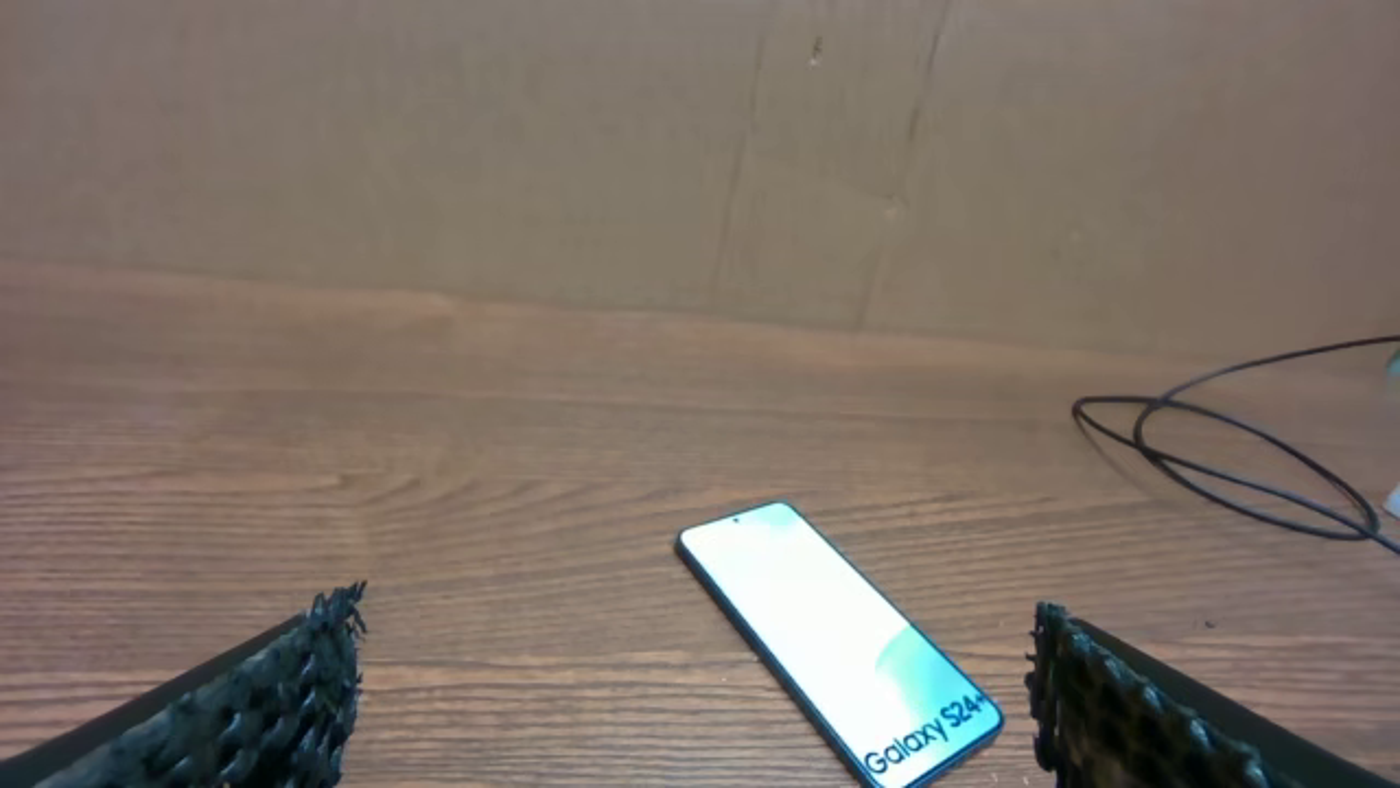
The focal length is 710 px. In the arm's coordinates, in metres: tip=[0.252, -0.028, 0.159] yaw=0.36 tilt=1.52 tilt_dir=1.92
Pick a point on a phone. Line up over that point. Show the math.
Phone: at (897, 708)
Spot straight below the gripper: below the image
Offset right in the image ≈ 0.113 m
Offset up in the image ≈ 0.127 m
Image right, in the arm's axes = (cos(yaw), sin(yaw)) = (cos(0.36), sin(0.36)) = (0.936, 0.352)
Image up, in the arm's axes = (-sin(yaw), cos(yaw)) = (-0.352, 0.936)
Move = offset right × image right + offset up × image up = 0.113 × (0.936, 0.352) + 0.127 × (-0.352, 0.936) = (0.061, 0.159) m
New position = tip + move = (0.252, -0.028) + (0.061, 0.159) = (0.313, 0.131) m
Length of the move = √(0.061² + 0.159²) = 0.170 m
Lined up to begin with (within 0.02 m)? 0.170 ≥ 0.02, so no
